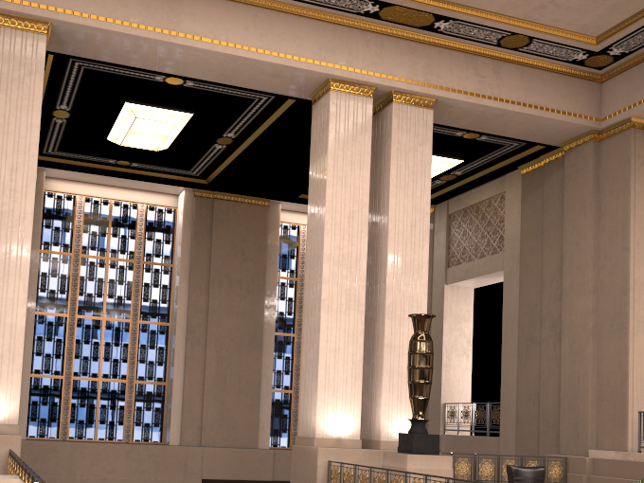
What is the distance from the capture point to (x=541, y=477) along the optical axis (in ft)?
38.7

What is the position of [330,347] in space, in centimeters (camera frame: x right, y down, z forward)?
(12, 152, 1195)

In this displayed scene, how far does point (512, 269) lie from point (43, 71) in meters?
9.38

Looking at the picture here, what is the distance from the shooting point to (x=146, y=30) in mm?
11560

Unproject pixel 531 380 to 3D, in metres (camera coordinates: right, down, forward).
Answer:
(3.79, 2.52, 15.21)

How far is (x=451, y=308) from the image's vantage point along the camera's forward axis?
1845 centimetres

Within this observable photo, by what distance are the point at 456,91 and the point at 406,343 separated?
13.0 feet

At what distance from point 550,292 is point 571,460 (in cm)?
312

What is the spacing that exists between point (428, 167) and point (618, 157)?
3.29 metres

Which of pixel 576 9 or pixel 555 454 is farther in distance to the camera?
pixel 555 454

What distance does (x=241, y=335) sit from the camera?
18.4 m

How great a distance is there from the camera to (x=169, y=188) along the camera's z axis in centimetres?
1868

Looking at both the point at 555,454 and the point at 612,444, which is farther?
the point at 555,454

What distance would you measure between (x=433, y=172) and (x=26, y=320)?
873 cm

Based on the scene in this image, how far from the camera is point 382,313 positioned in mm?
12507

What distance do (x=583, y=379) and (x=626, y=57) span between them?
5105 mm

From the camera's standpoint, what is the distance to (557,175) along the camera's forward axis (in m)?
15.4

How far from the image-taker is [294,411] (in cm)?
1926

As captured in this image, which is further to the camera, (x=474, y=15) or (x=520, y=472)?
(x=474, y=15)

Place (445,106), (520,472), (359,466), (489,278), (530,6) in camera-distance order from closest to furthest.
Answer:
(359,466) → (520,472) → (530,6) → (445,106) → (489,278)

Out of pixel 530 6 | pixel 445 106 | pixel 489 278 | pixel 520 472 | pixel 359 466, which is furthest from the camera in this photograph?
pixel 489 278

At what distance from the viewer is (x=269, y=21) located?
40.4ft

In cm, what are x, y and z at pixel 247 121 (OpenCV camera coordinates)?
(-132, -208, 1496)
